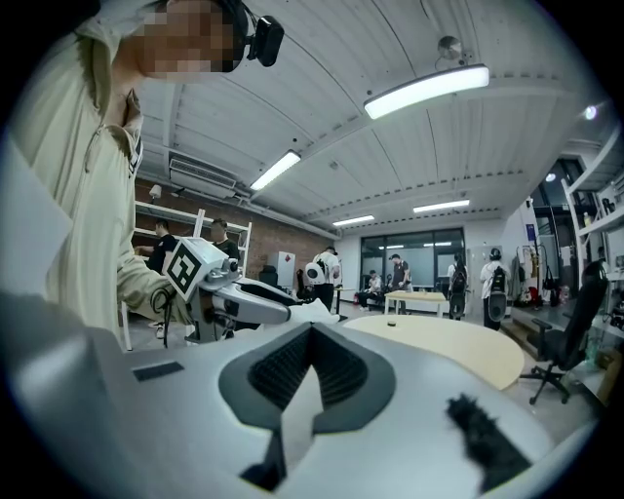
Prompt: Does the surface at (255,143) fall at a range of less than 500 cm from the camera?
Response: yes

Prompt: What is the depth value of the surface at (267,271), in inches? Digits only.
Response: 116.1

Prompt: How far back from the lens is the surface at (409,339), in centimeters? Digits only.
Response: 62.2

